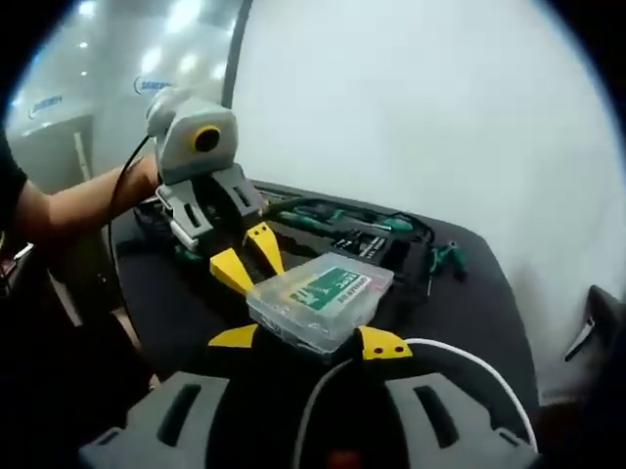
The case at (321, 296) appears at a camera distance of 128mm.
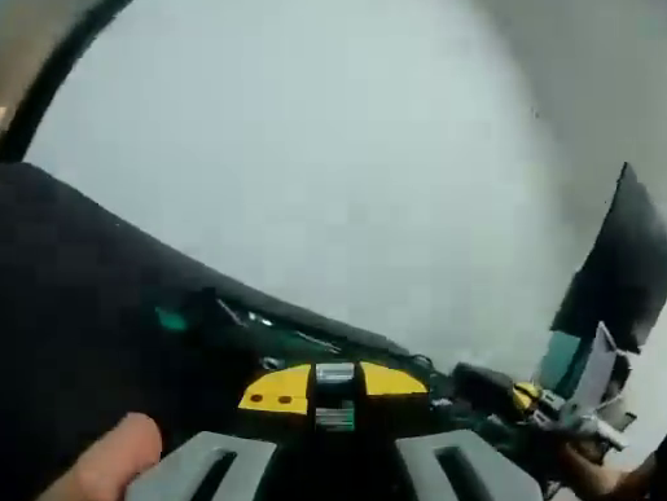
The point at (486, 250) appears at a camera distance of 1127mm.
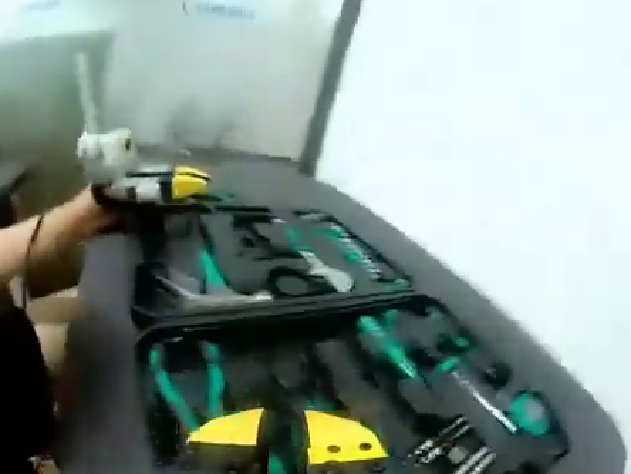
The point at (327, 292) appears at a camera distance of 342mm.
